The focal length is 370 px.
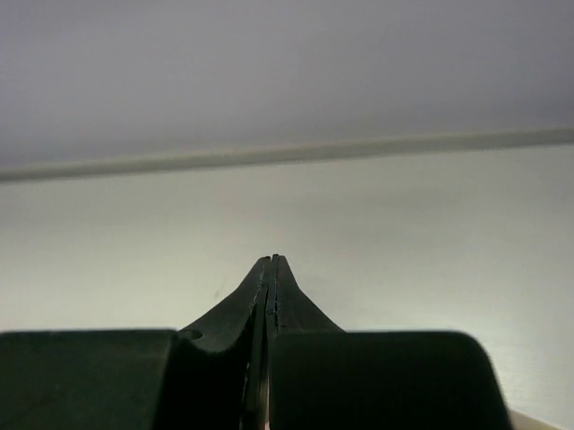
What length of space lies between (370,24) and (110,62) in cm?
31.7

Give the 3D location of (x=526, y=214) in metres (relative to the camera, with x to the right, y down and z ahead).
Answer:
(0.245, 0.000, 0.374)

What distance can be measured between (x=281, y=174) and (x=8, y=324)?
16.04 inches

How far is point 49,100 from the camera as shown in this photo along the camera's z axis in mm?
526

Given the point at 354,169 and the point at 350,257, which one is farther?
the point at 354,169

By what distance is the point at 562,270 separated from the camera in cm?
33.7

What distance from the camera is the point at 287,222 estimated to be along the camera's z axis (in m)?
0.446

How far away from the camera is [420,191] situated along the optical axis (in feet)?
1.386

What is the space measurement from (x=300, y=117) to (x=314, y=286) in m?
0.222

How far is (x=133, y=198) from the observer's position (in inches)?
21.33

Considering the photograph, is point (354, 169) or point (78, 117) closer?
point (354, 169)

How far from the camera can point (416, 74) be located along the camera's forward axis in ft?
1.325

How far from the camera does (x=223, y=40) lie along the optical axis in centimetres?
40.5

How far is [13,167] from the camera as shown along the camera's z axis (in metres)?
0.685

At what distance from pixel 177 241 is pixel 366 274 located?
24.3cm

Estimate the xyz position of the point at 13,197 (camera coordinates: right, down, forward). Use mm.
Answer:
(-471, -30, 624)

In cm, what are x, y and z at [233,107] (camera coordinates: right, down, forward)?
(-7.0, -14.2, 48.6)

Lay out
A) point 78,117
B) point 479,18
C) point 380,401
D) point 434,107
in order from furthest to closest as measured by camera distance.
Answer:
1. point 78,117
2. point 434,107
3. point 479,18
4. point 380,401

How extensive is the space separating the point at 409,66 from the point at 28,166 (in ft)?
2.224

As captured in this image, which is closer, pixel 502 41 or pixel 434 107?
pixel 502 41

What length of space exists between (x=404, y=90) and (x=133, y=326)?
1.362 feet

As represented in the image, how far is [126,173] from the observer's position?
1.904 ft

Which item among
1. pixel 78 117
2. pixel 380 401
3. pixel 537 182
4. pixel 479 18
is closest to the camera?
pixel 380 401
